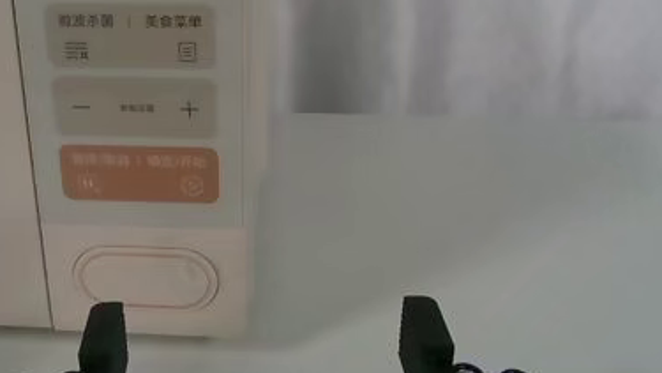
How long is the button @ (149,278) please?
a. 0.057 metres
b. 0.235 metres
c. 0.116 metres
a
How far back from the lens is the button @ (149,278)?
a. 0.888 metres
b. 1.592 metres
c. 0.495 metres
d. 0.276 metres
d
